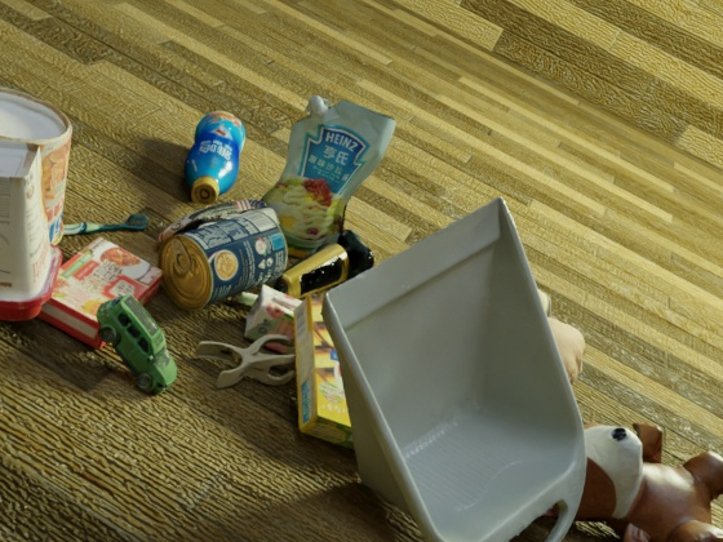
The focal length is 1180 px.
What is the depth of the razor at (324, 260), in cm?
129.9
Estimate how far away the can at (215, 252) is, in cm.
116.6
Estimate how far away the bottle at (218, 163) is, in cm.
142.9
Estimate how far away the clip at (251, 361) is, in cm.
108.2
